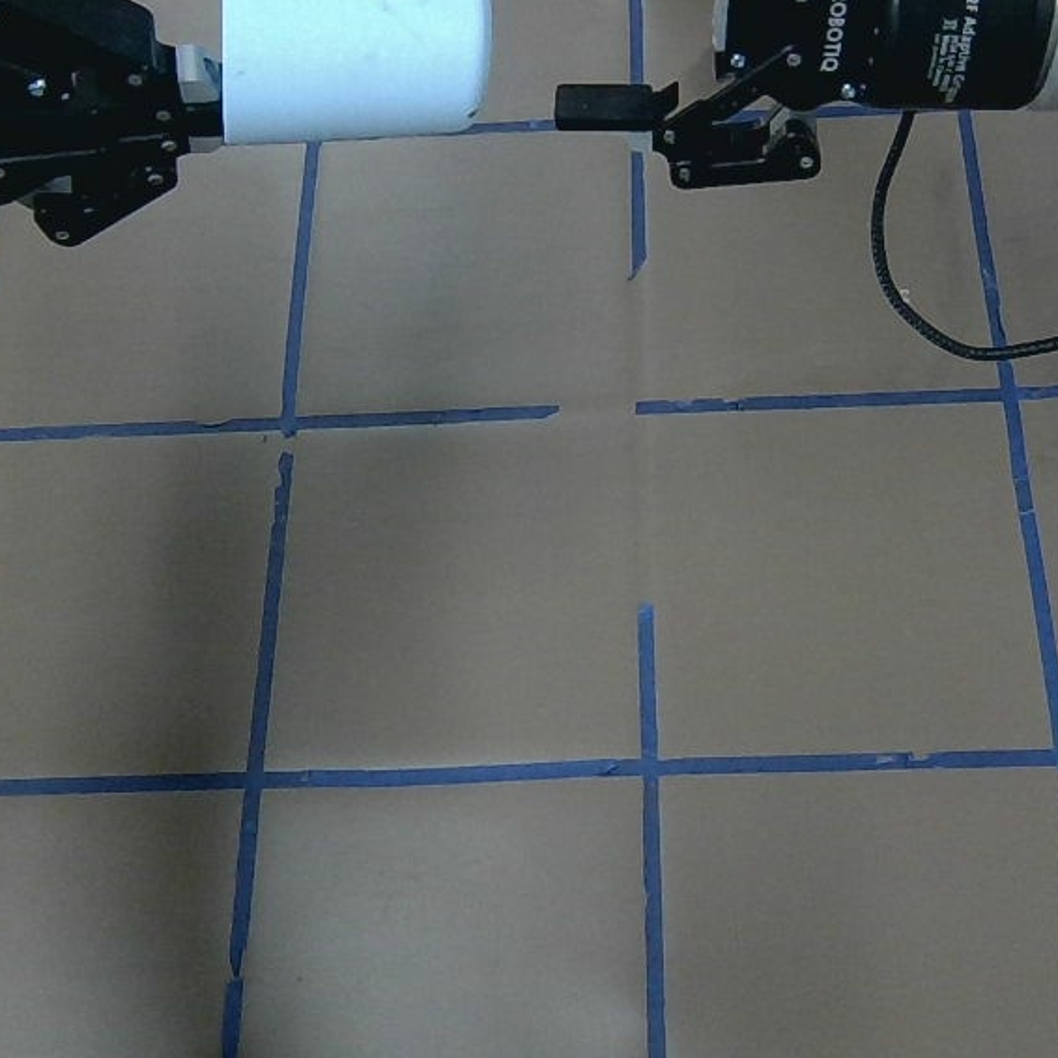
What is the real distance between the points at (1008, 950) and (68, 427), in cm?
68.8
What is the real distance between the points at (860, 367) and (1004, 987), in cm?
39.3
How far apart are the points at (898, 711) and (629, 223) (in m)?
0.390
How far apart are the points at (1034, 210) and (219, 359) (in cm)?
58.7
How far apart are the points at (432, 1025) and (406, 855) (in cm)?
9.4
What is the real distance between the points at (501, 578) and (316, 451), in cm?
15.9
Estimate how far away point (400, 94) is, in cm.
43.1
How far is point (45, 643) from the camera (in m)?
0.836
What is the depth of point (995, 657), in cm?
80.1
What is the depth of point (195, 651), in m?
0.832
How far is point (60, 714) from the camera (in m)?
0.817
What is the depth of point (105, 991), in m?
0.748
